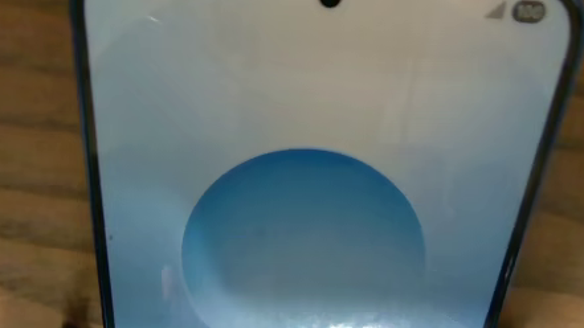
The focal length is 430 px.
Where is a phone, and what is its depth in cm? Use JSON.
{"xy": [322, 110], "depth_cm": 6.7}
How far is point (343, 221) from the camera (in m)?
0.07
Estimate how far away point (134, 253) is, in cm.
7.7
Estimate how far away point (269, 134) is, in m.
0.07
